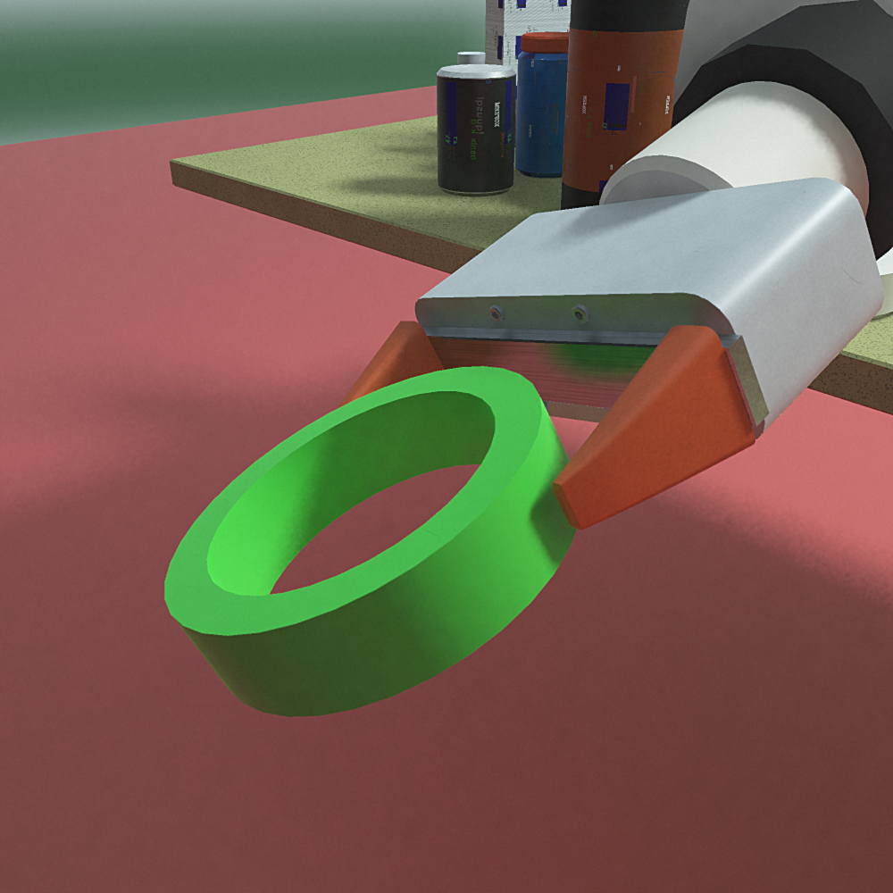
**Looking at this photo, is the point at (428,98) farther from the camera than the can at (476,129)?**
Yes

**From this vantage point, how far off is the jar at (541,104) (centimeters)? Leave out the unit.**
90.9

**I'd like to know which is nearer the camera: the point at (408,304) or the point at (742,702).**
point at (742,702)

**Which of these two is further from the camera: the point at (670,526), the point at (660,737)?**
point at (670,526)

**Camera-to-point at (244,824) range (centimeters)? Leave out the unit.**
106.2

